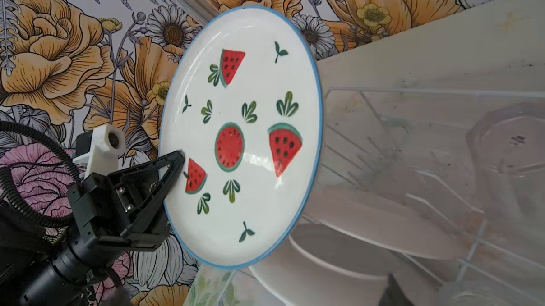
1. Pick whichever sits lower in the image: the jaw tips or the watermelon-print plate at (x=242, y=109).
The jaw tips.
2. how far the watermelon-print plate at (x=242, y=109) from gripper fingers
Around 174 mm.
